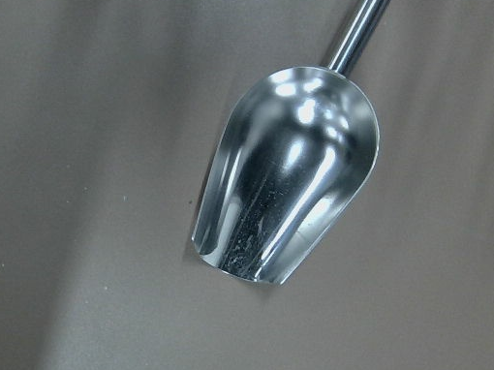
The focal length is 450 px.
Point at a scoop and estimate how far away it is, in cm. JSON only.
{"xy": [297, 151], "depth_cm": 29.1}
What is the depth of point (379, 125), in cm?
32.5
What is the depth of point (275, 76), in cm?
27.2
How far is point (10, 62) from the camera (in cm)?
29.7
